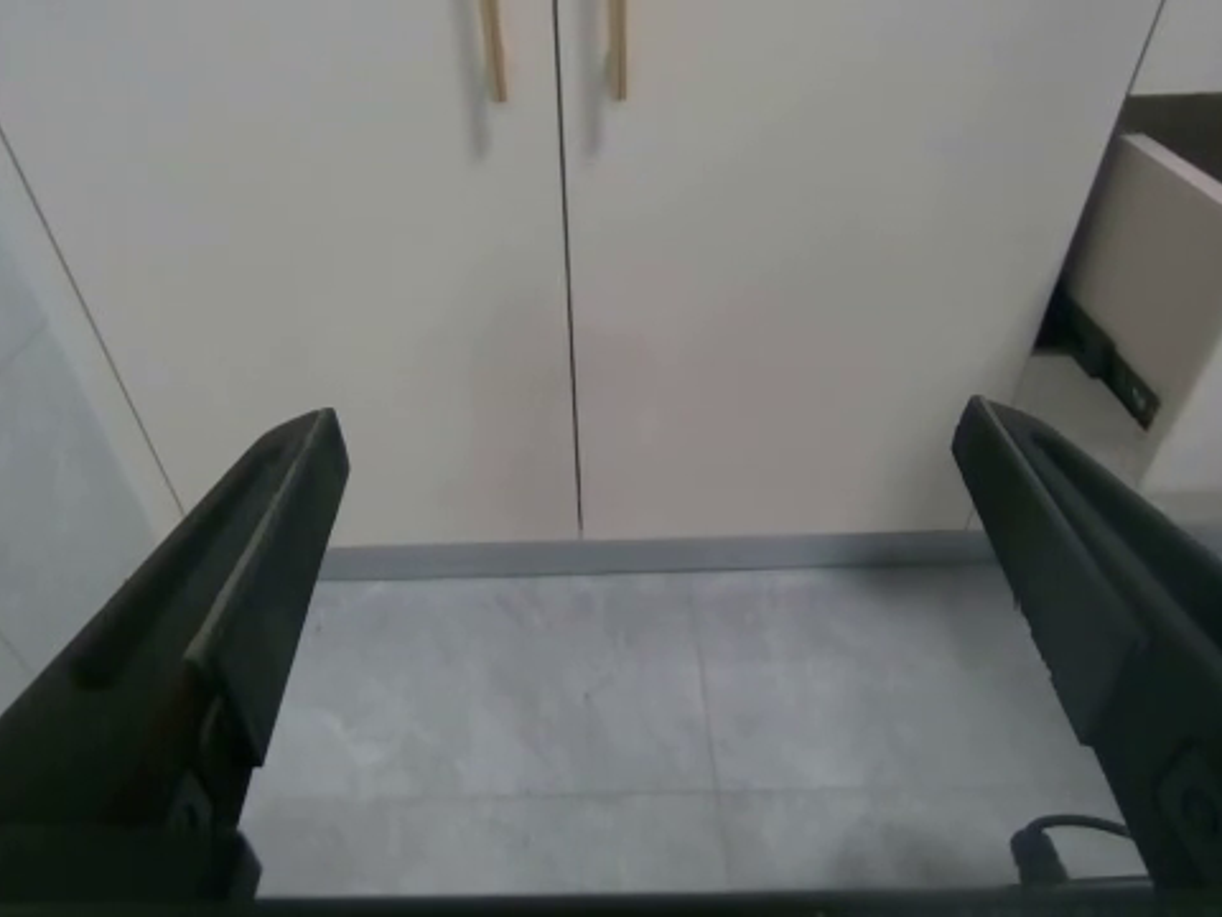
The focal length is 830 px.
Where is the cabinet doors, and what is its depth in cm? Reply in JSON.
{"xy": [546, 230], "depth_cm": 66.6}
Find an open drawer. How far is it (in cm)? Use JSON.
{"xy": [1207, 281], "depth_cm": 55.8}
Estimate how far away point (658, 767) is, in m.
0.840
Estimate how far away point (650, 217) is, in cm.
66.3
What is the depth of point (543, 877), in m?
0.758
